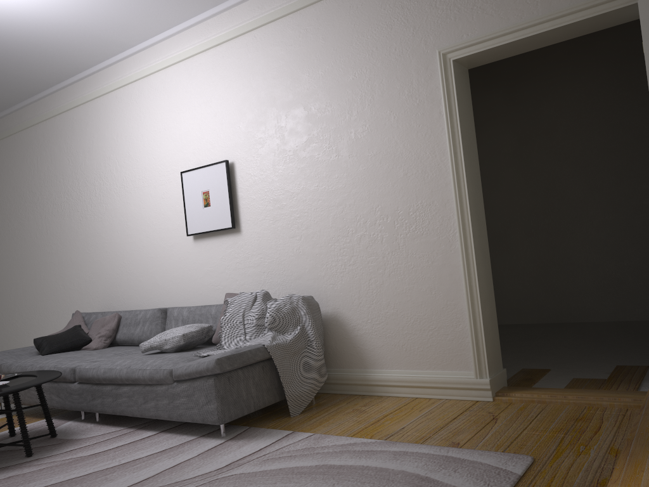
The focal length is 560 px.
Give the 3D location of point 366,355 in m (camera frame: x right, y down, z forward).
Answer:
(0.14, 0.80, 4.04)

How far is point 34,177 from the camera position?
647 cm

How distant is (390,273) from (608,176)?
3577 mm

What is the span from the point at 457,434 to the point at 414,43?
247cm

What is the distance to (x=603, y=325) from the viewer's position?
601 cm

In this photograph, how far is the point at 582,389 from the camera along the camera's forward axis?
11.2 ft

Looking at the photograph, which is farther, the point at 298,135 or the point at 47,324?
the point at 47,324

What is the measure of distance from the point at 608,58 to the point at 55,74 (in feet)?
19.3

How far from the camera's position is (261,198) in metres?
4.55

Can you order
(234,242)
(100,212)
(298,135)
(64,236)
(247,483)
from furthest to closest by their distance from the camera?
(64,236)
(100,212)
(234,242)
(298,135)
(247,483)

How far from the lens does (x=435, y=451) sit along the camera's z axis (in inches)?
107

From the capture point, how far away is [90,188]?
5.86 m

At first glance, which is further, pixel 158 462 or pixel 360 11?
pixel 360 11

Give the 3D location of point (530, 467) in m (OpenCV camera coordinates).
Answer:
(0.79, 0.97, 2.43)

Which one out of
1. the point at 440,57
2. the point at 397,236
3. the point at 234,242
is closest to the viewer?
the point at 440,57

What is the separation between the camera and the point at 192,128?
497 centimetres

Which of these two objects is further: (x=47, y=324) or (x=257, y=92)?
(x=47, y=324)

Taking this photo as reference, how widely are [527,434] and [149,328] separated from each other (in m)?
3.26

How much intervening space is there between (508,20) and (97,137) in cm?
427

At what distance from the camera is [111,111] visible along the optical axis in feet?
18.4

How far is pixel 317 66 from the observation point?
419 centimetres

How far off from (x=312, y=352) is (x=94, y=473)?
1494mm

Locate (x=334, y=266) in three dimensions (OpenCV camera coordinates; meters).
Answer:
(-0.09, 0.17, 4.17)
